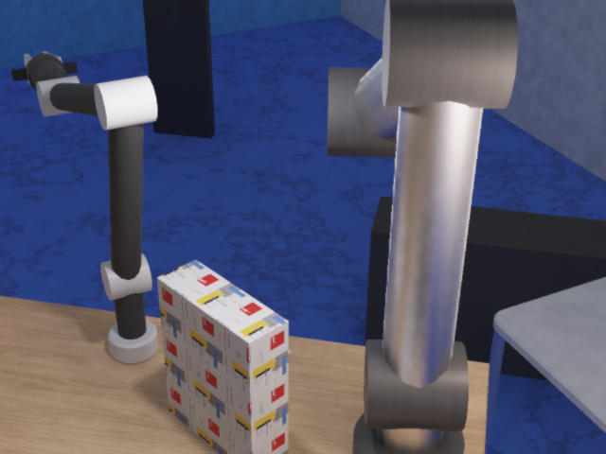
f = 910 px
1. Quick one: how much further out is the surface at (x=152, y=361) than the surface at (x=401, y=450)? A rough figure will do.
209 millimeters.
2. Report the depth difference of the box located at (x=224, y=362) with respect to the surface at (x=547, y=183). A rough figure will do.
-2421 millimeters.
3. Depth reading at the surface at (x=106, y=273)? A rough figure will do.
1241 millimeters.
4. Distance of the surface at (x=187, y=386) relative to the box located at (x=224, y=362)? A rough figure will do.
118 millimeters.
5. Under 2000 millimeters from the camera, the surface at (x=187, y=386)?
Yes.
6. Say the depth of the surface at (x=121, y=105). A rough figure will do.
1011 millimeters.
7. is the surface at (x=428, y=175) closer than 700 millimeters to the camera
No.
